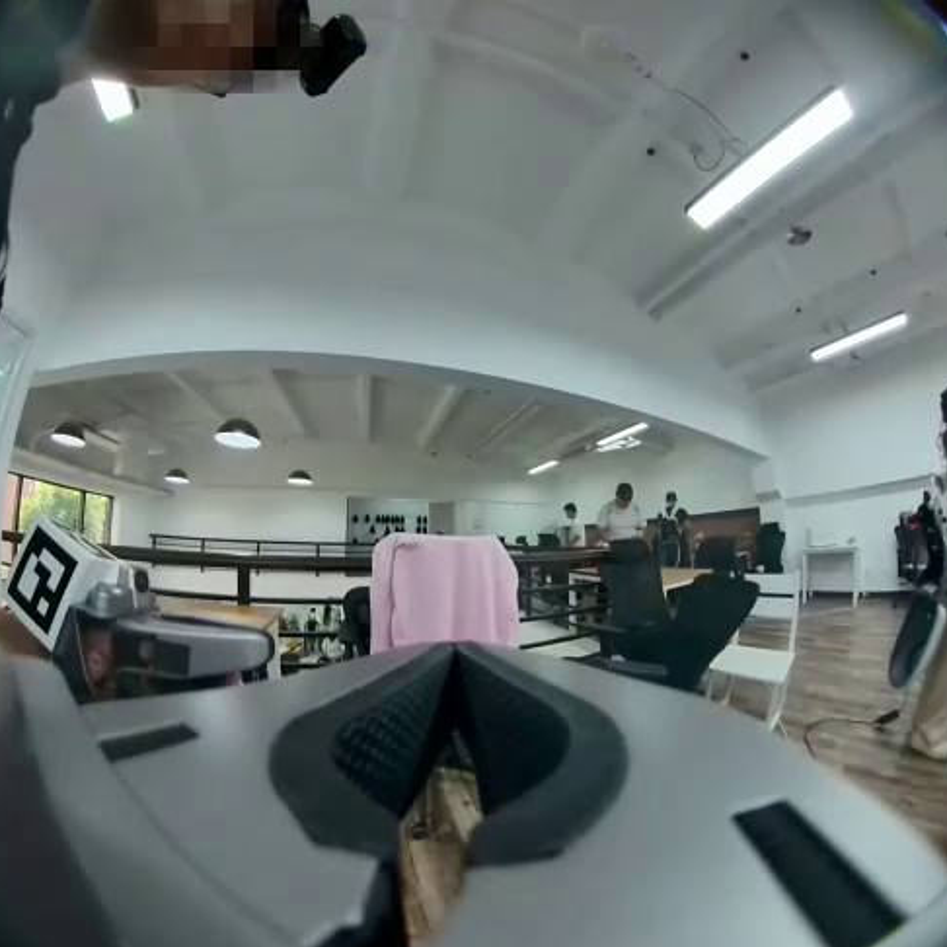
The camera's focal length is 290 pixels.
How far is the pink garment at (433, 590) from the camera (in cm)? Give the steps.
Physical span ≈ 38.0 cm
Edges: (370, 594), (516, 587)
Span in pixels = sqrt((516 - 370)^2 + (594 - 587)^2) = 146 px
Depth = focal length * physical span / span in pixels = 290 * 38.0 / 146 = 75.5 cm
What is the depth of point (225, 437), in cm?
300.0
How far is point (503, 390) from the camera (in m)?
2.100
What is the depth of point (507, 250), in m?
2.250
